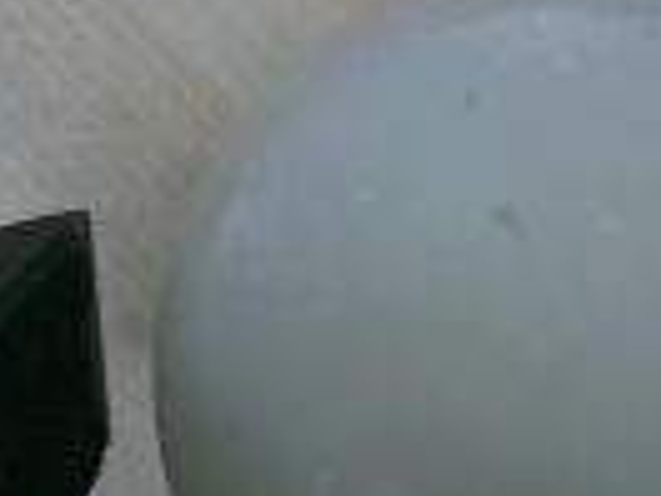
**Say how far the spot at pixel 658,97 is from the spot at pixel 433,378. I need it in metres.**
about 0.025 metres

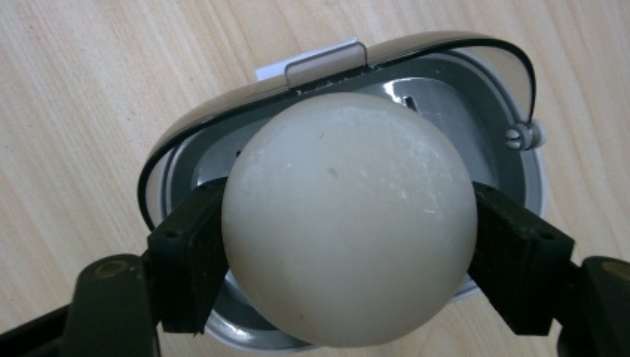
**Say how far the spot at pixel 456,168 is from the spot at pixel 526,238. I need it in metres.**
about 0.021 metres

